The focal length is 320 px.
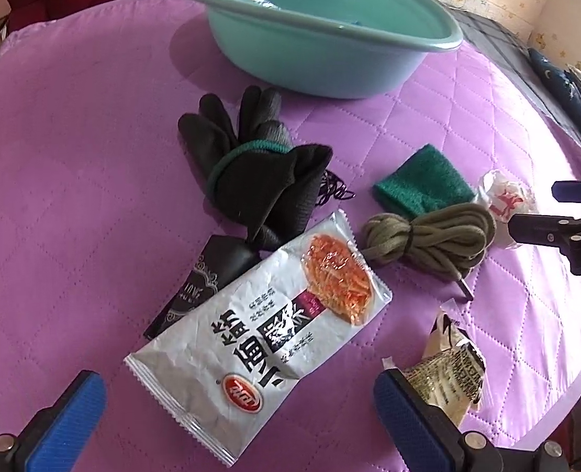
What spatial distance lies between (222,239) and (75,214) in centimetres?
11.0

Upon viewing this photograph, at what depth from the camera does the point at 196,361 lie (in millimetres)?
130

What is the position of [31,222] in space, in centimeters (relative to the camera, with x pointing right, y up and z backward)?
(-18.2, 1.7, -17.5)

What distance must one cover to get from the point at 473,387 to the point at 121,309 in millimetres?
208

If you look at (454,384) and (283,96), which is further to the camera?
(283,96)

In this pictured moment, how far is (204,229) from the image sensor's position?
0.647ft

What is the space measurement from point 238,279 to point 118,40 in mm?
342

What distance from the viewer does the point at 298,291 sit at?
0.532 ft

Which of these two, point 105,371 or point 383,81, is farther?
point 383,81

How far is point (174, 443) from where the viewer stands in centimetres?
13.6

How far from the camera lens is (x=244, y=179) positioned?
0.556 ft

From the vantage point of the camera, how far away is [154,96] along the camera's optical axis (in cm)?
24.9

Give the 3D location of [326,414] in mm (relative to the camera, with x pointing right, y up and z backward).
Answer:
(23, -97, -158)

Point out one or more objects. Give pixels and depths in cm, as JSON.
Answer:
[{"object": "small tan snack packet", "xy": [446, 373], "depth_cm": 14.8}, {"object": "dark card", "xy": [190, 284], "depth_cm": 16.2}, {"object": "silver snack packet", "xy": [258, 331], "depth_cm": 14.2}]

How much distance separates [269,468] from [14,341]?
174mm

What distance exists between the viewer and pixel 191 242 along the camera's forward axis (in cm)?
19.2

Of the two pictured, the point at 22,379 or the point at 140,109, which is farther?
the point at 140,109

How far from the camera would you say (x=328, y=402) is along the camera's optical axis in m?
0.161
